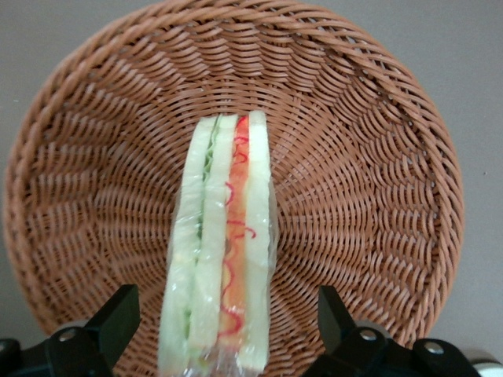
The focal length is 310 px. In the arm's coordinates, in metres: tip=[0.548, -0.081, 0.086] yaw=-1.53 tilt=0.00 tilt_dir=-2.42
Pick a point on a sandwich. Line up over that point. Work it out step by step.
Sandwich: at (220, 252)
Going straight down, the gripper lands at: (231, 290)
Offset right in the image ≈ -0.004 m
Offset up in the image ≈ 0.027 m
Image right, in the arm's axes = (cos(yaw), sin(yaw)) = (cos(-1.53), sin(-1.53)) = (0.041, -0.999)
Image up, in the arm's axes = (-sin(yaw), cos(yaw)) = (0.999, 0.041)
Move = offset right * image right + offset up * image up = -0.004 * (0.041, -0.999) + 0.027 * (0.999, 0.041) = (0.027, 0.005) m
Target = tip + move = (0.548, -0.081) + (0.027, 0.005) = (0.575, -0.076) m
Distance to move = sqrt(0.027^2 + 0.005^2) = 0.027 m
Lined up to begin with (within 0.02 m)? 0.027 >= 0.02, so no
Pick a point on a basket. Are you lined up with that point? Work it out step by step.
Basket: at (361, 156)
Going straight down, the gripper lands at: (231, 290)
Offset right in the image ≈ 0.093 m
Offset up in the image ≈ 0.067 m
Image right, in the arm's axes = (cos(yaw), sin(yaw)) = (cos(-1.53), sin(-1.53)) = (0.041, -0.999)
Image up, in the arm's axes = (-sin(yaw), cos(yaw)) = (0.999, 0.041)
Move = offset right * image right + offset up * image up = 0.093 * (0.041, -0.999) + 0.067 * (0.999, 0.041) = (0.071, -0.090) m
Target = tip + move = (0.548, -0.081) + (0.071, -0.090) = (0.619, -0.171) m
Distance to move = sqrt(0.071^2 + (-0.090)^2) = 0.115 m
Lined up (within 0.02 m)? 0.115 >= 0.02, so no
